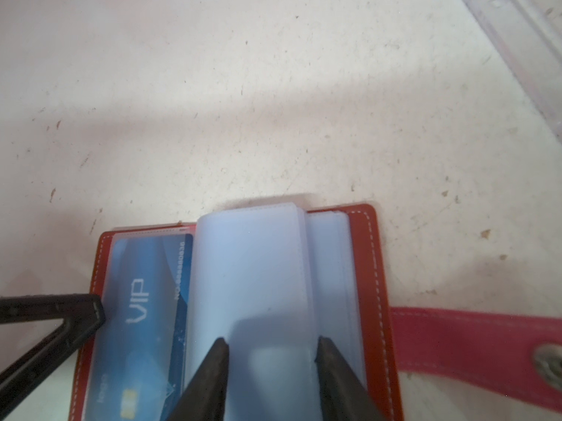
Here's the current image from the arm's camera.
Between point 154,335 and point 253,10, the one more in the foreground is point 154,335.
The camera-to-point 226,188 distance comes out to fourteen centimetres.
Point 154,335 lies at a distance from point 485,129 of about eighteen centimetres.
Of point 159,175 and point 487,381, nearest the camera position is point 487,381.
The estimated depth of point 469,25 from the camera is thirteen centimetres.
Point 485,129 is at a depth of eleven centimetres.
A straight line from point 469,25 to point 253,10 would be thirteen centimetres long.
